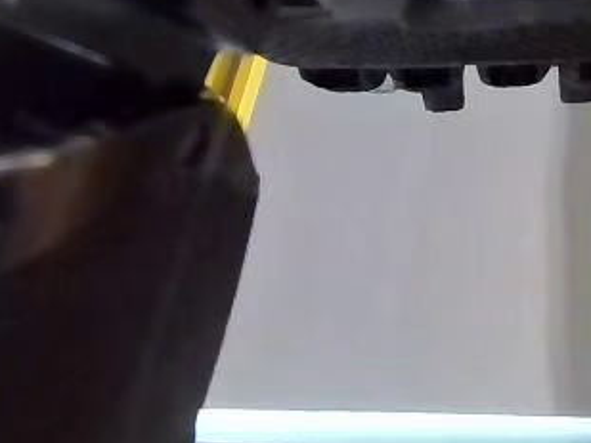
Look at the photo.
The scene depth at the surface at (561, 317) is 26.4 inches.
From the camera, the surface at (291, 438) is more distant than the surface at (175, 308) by 25.5 inches.
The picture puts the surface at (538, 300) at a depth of 27.0 inches.
